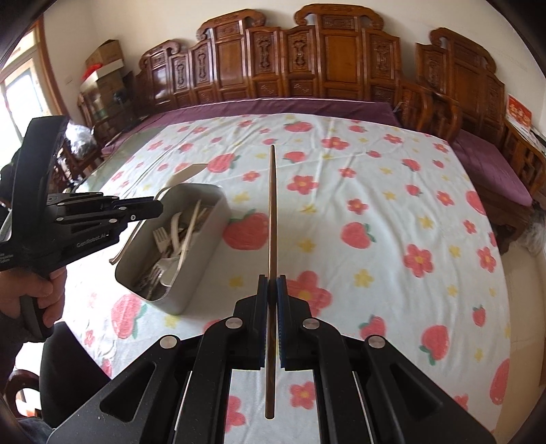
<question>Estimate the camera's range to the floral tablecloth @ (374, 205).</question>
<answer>I'd estimate 32.8 centimetres.</answer>
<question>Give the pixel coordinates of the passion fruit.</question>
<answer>I don't see the passion fruit anywhere in the frame.</answer>
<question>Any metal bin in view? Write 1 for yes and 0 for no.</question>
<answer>1</answer>
